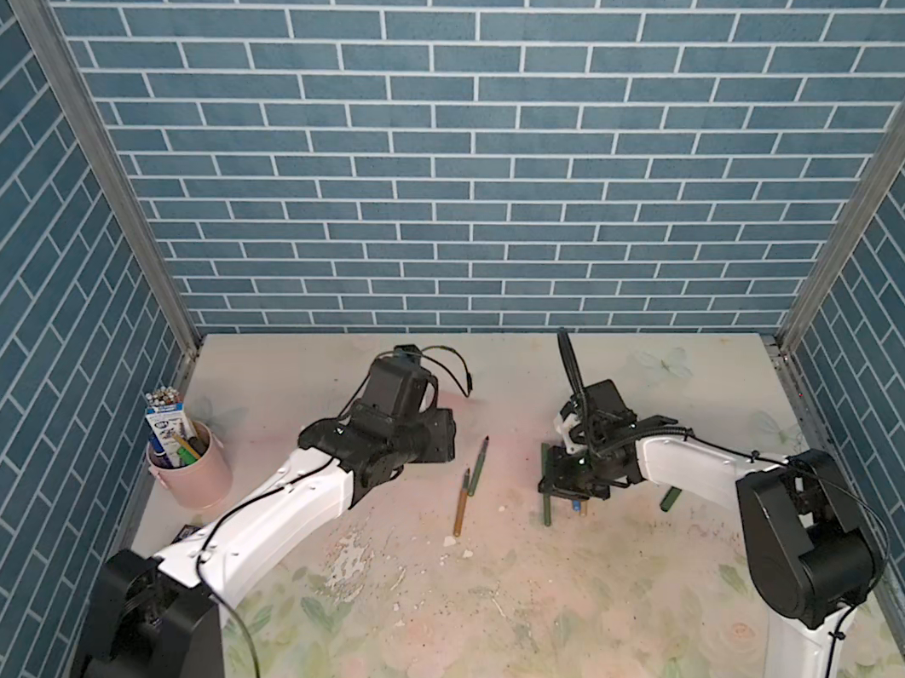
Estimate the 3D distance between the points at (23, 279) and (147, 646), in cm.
57.3
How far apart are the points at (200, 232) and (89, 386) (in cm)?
32.3
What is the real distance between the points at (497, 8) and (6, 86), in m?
0.623
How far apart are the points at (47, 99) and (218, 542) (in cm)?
74.4
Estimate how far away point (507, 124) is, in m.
0.933
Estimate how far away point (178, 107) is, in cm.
91.9
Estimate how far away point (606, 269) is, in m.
1.138
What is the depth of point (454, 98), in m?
0.905
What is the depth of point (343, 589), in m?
0.917
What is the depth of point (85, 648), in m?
0.454
